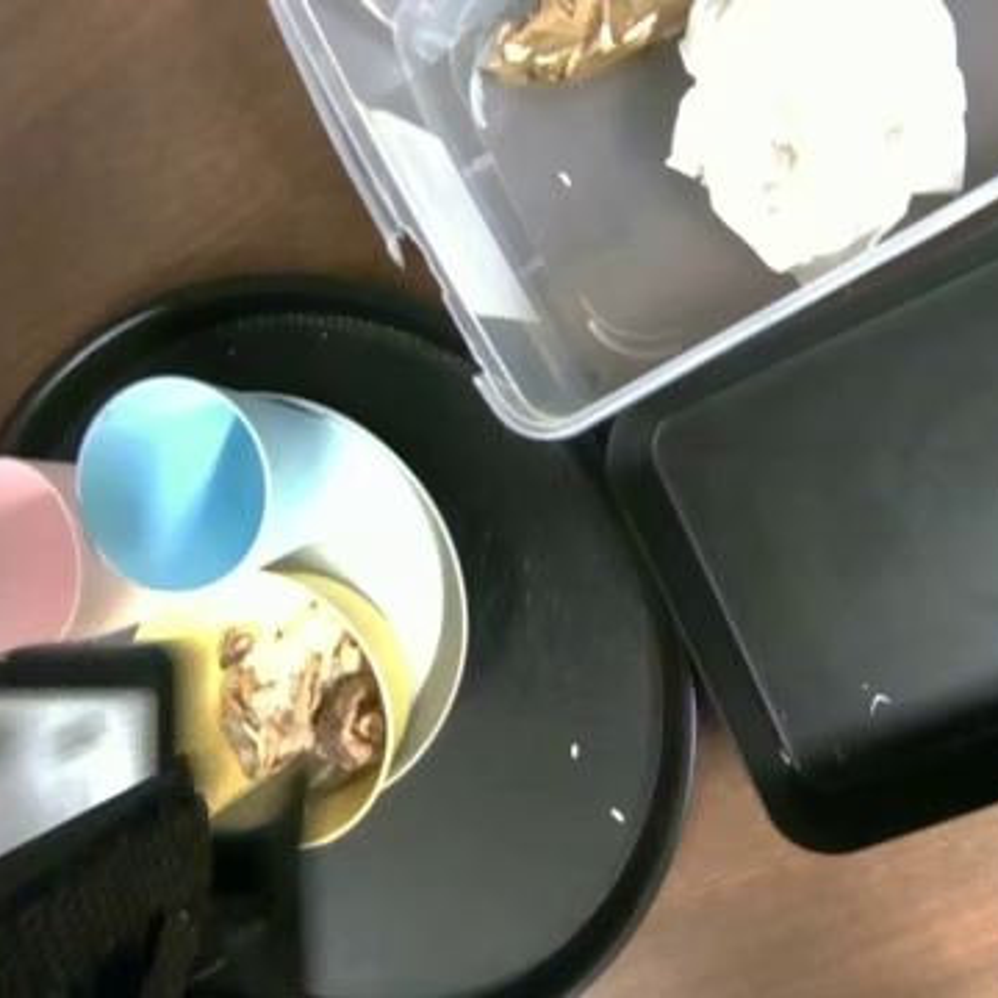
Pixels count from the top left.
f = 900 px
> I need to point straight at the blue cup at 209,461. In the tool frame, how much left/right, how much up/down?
left: 16.2 centimeters, down: 5.8 centimeters
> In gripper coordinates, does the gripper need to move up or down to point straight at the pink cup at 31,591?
down
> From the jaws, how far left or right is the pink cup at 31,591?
left: 22.8 centimeters
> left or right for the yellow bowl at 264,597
left
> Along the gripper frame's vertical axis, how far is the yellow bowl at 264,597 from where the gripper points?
down: 13.9 centimeters
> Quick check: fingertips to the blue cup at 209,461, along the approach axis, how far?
24.3 centimeters
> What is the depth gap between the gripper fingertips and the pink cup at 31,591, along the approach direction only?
22.0 centimeters
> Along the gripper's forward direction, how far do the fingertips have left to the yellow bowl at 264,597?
27.7 centimeters
